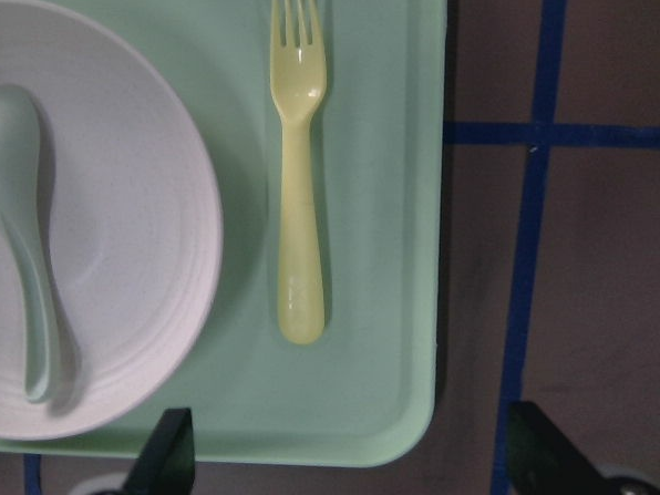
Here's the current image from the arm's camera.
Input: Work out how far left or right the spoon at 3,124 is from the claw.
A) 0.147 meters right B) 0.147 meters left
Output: B
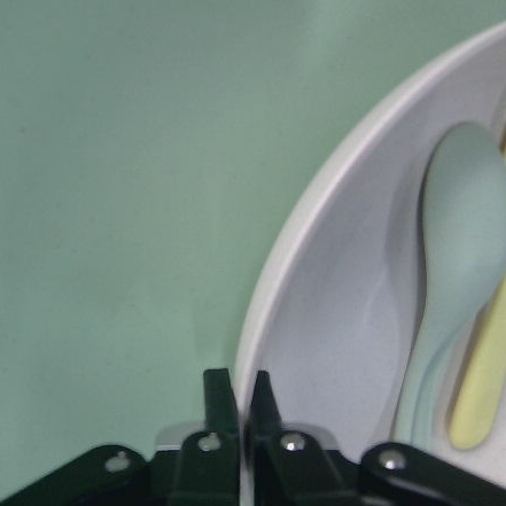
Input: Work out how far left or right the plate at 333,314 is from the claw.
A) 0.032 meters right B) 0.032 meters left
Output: A
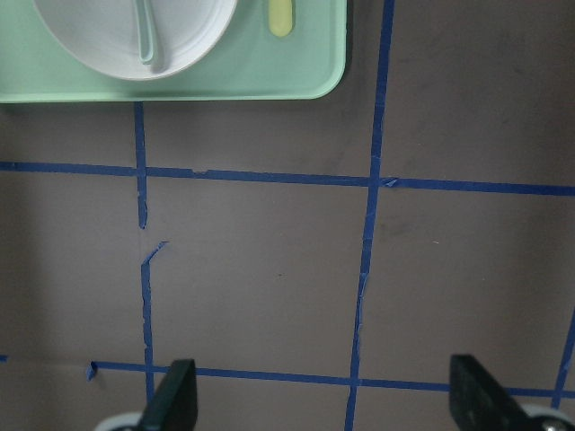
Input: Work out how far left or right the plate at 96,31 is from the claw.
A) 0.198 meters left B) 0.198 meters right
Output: A
